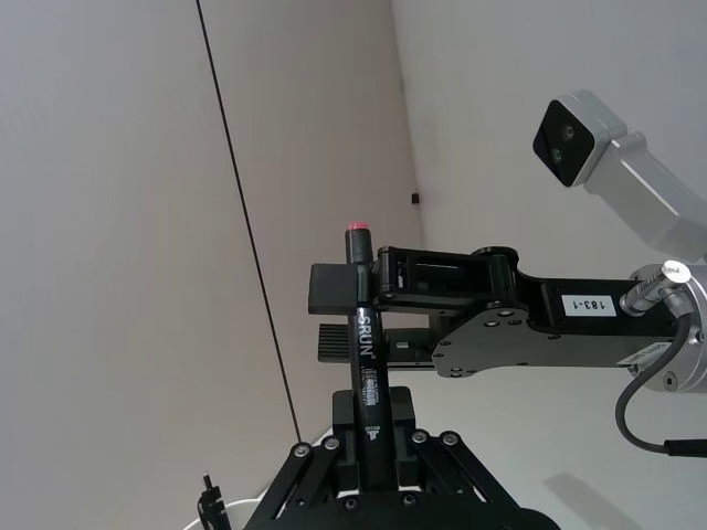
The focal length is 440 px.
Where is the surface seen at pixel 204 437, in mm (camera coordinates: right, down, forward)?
(-143, 170, 411)

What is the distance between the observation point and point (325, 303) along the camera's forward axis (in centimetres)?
16.5

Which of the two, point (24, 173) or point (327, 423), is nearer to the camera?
point (24, 173)

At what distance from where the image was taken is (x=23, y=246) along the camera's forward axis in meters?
0.301

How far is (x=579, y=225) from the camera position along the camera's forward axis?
25.97 inches

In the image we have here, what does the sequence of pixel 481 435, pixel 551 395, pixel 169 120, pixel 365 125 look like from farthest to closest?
pixel 365 125, pixel 551 395, pixel 481 435, pixel 169 120

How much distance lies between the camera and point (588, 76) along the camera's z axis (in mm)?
601

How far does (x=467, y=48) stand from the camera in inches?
26.43

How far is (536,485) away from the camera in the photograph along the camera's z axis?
1.447 feet

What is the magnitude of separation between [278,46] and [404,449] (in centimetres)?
49.4

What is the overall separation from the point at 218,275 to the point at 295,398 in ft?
0.596

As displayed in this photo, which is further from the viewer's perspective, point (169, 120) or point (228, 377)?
point (228, 377)

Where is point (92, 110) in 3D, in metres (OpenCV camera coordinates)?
(-0.207, -0.116, 0.340)

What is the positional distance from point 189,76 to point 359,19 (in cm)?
34.5

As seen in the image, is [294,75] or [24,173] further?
[294,75]

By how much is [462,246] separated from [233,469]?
1.672 ft

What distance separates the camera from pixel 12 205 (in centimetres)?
29.6

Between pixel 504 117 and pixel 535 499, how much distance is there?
521mm

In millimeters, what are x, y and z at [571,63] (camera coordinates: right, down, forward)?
(304, -274, 607)

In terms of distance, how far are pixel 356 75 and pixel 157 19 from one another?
1.031 ft

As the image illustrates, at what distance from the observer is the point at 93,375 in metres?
0.334

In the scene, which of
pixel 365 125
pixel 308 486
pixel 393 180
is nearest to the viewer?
pixel 308 486

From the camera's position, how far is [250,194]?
0.470 m
